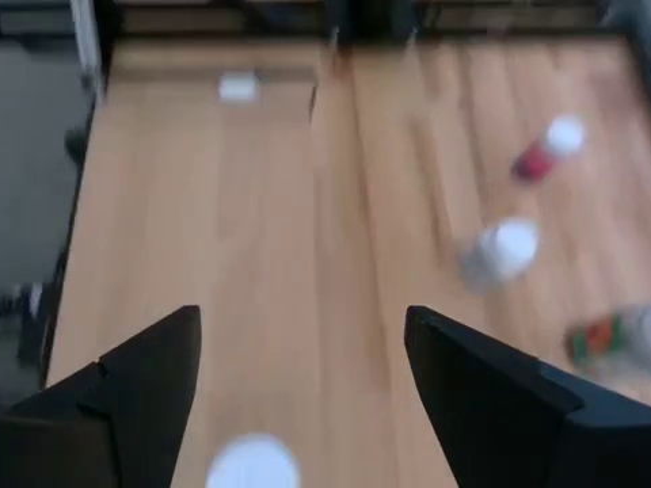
side shift to align with the white-capped bottle at column 252, row 465 = Left: 1.8 centimeters.
gripper advance to level with the white-capped bottle at column 252, row 465 = 7.7 centimeters.
Gripper-view vertical move to the white-capped bottle at column 252, row 465 = Down.
